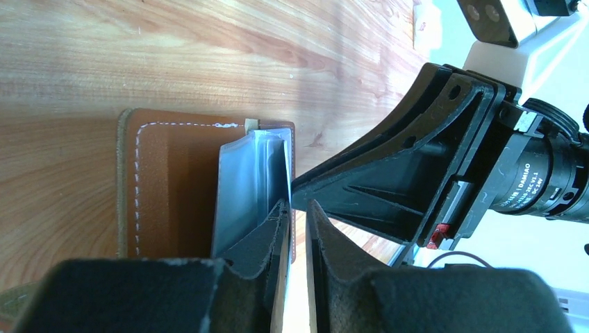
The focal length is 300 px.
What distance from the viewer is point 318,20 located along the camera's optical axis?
9.40 inches

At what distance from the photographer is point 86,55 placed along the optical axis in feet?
0.341

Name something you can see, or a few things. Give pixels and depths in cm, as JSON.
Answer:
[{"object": "leather", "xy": [173, 187], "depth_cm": 13.7}]

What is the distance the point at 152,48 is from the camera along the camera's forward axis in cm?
12.4

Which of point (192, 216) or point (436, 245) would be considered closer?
point (192, 216)

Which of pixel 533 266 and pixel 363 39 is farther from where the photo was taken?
pixel 533 266

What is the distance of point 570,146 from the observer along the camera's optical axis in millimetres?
169

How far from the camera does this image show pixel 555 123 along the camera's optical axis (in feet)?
0.528

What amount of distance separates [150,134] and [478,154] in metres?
0.163

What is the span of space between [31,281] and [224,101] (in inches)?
4.21

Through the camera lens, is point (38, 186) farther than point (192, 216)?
No

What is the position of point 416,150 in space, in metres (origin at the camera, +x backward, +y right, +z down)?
(-0.159, 0.062, -0.010)

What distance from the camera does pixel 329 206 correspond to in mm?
184

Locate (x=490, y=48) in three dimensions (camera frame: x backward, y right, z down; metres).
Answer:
(-0.158, 0.102, -0.065)

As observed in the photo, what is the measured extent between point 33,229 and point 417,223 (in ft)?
0.568

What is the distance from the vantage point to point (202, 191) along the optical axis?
15.1cm

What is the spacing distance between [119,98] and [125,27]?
0.028 meters

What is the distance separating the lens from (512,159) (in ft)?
0.482
